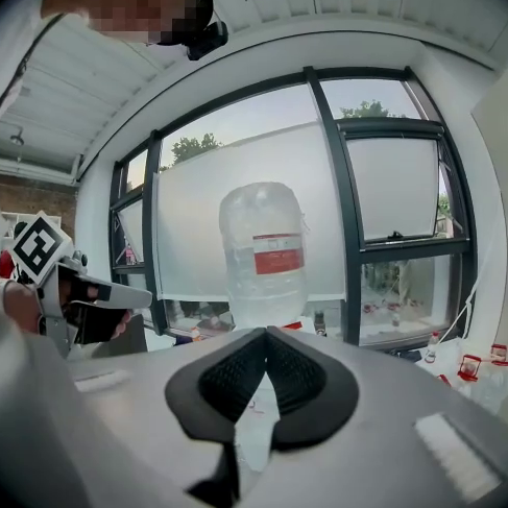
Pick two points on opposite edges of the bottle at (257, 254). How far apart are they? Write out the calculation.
True size ≈ 21.2 cm
Opposite edges: (225, 257), (303, 252)
Size in the image = √((303 − 225)² + (257 − 252)²) = 78 px
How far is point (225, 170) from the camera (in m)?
1.105
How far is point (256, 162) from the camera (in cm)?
102.6
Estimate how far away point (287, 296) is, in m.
0.399
